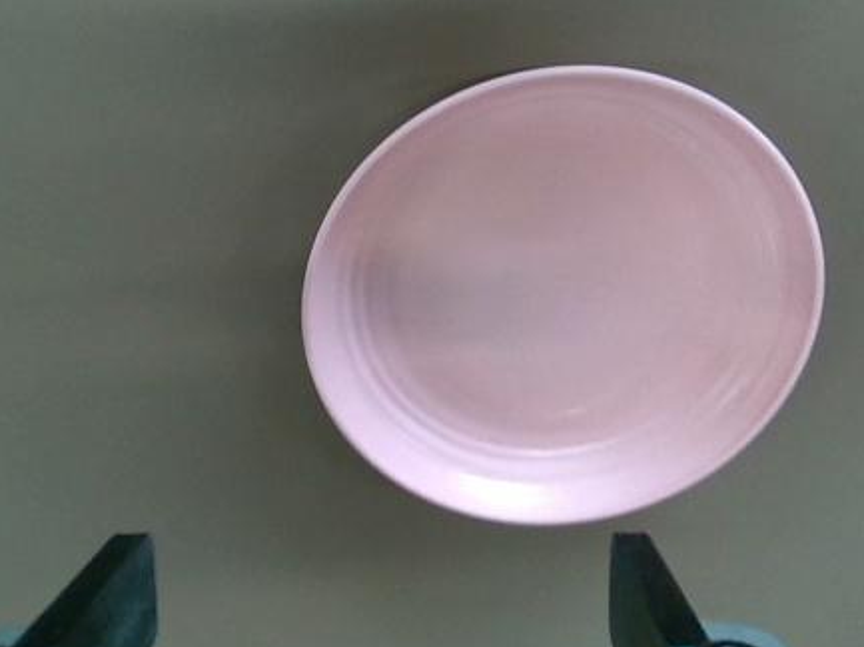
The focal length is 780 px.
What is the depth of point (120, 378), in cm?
32.7
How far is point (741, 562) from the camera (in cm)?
38.1
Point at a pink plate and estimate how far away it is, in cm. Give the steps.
Location: (561, 288)
Endpoints: (304, 294), (821, 294)
Span in the image = 821 - 304 = 517 px
True span ≈ 19.4 cm
Distance = focal length · true span / span in the image = 780 · 19.4 / 517 = 29.3 cm
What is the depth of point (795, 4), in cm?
26.9
